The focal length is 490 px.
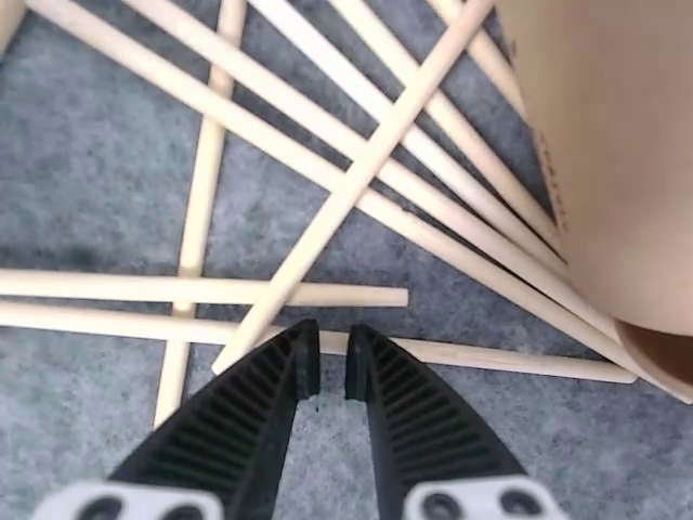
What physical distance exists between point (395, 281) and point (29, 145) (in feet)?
0.30

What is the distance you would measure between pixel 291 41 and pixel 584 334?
4.17 inches

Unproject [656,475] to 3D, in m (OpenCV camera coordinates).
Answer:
(0.092, 0.066, 0.149)

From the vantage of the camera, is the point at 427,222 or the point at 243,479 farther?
the point at 427,222

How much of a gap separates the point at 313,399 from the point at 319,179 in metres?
0.06

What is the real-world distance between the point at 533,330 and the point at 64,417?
12.6cm

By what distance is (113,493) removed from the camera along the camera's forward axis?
69mm

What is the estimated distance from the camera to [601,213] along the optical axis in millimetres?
90

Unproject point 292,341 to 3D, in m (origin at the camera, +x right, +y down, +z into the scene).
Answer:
(-0.015, 0.018, 0.110)

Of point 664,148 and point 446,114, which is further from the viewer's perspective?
point 446,114

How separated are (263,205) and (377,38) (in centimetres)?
4.7

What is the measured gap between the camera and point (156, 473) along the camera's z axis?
0.07 m

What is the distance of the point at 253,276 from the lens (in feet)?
0.41

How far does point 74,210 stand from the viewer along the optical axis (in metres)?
0.12

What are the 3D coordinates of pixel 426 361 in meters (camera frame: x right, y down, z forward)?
(0.018, 0.027, 0.130)

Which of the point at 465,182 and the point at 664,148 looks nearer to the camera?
the point at 664,148

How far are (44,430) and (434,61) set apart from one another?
13.4 centimetres

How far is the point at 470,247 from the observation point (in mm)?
129

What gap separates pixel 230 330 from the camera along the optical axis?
121 millimetres

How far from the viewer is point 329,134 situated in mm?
112

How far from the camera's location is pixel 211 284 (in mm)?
117
